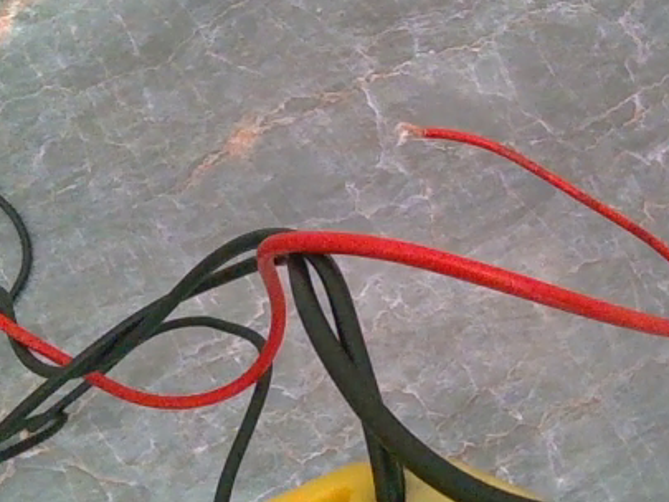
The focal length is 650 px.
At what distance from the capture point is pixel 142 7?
0.981 feet

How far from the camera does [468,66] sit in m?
0.309

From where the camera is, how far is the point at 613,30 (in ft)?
1.062

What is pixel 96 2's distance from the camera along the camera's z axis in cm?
29.8

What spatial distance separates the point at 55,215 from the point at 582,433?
9.36 inches

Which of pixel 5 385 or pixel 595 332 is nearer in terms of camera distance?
pixel 5 385

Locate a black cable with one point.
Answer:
(354,347)

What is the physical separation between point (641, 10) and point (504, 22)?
0.261 ft

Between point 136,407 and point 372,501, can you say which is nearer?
point 372,501

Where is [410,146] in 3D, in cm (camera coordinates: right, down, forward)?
(3.5, -4.8, 29.6)

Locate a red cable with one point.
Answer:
(536, 289)

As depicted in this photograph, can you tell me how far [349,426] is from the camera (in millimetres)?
263

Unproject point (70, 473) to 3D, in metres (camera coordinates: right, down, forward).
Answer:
(-0.097, 0.082, 0.250)

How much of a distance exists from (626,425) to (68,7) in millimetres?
307

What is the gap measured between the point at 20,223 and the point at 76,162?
33 mm

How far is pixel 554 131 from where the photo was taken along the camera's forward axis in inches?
12.03

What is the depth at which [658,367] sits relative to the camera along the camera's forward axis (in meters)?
0.281

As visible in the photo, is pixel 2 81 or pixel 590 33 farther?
pixel 590 33

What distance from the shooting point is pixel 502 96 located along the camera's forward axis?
307mm
